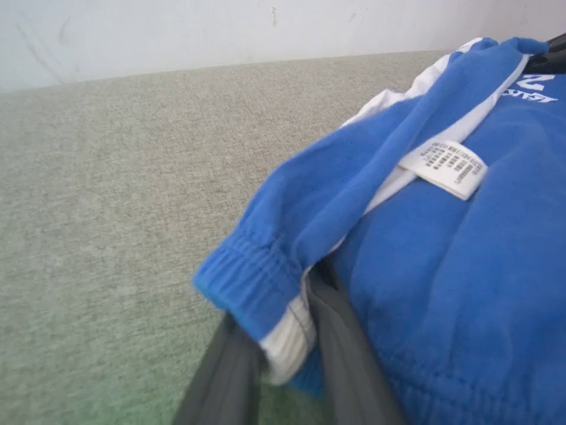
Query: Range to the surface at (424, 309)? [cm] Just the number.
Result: 9.1
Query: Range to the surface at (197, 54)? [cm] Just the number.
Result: 35.4
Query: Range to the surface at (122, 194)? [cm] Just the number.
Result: 14.1
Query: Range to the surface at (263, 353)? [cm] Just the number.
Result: 6.7
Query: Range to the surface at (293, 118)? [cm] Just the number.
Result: 18.1
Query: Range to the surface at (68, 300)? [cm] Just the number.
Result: 10.9
